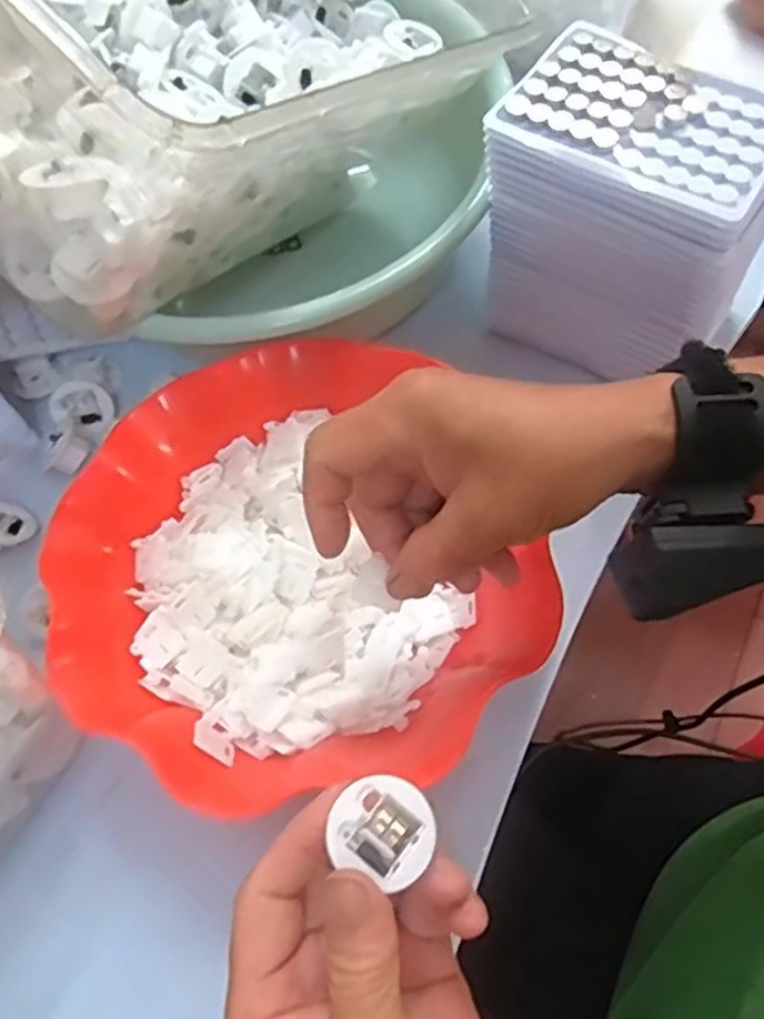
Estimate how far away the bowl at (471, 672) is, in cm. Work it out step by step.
Endpoints: (39, 578), (557, 578)
True span ≈ 24.6 cm
Span in pixels = 557 - 39 = 518 px
Focal length ≈ 770 px
Distance = focal length · true span / span in pixels = 770 · 24.6 / 518 = 36.6 cm
